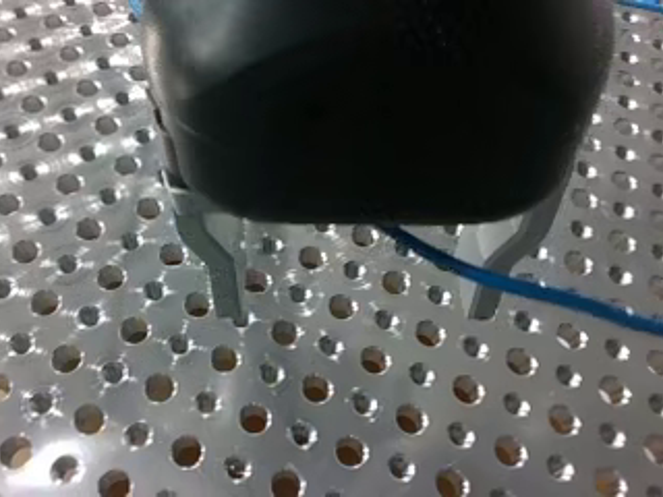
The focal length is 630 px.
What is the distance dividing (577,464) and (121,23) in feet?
0.75

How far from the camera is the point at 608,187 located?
0.23m

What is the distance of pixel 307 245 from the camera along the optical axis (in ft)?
0.68

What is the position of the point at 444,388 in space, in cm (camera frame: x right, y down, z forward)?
(3.3, 4.1, 18.5)

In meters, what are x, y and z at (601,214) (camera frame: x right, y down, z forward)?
(0.095, -0.012, 0.227)

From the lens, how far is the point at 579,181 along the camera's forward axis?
234 mm

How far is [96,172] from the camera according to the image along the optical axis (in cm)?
21.3

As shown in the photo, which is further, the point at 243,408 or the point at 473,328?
the point at 473,328

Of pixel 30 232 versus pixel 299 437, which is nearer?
pixel 299 437

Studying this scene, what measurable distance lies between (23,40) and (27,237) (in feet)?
0.30

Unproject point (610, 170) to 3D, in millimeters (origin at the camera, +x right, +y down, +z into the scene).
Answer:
(103, -29, 239)

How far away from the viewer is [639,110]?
25.8 cm

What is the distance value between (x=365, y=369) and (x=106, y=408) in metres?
0.07

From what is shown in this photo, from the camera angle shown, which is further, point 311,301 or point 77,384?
point 311,301

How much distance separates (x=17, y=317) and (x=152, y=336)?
0.130 feet

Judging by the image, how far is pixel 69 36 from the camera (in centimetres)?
24.6

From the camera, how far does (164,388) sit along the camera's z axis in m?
0.18

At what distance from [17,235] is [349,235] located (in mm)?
106

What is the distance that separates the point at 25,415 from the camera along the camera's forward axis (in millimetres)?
168

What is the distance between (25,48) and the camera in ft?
0.79

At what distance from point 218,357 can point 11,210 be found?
85 millimetres
